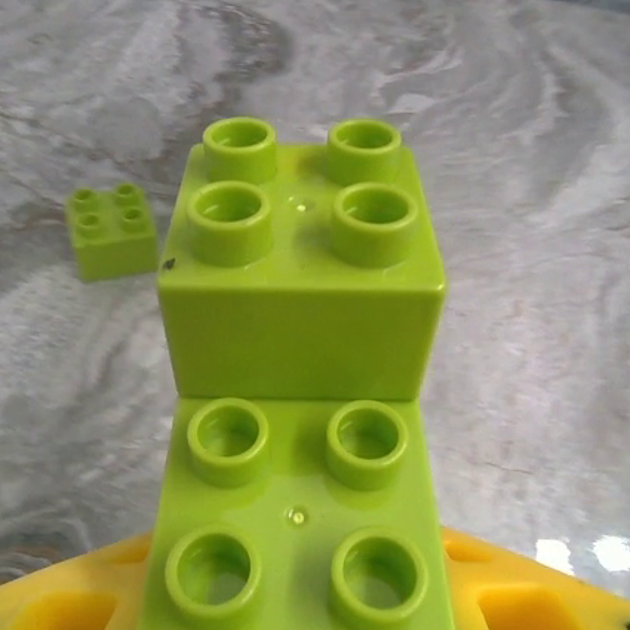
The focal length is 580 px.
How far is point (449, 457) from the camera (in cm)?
19.5
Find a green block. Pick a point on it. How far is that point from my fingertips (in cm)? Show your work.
Where the fingertips would meet: at (292, 563), depth ≈ 9.3 cm
Green block: at (295, 581), depth ≈ 5.8 cm
Forward = object depth - fingertip depth = 5.8 - 9.3 = -3.5 cm
Right of the fingertips ≈ 0.0 cm
Down from the fingertips ≈ -1.1 cm
Total distance = √(forward² + right² + down²) = √((-3.5)² + 0.0² + (-1.1)²) = 3.7 cm
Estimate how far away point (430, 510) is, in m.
0.064
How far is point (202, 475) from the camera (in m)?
0.065
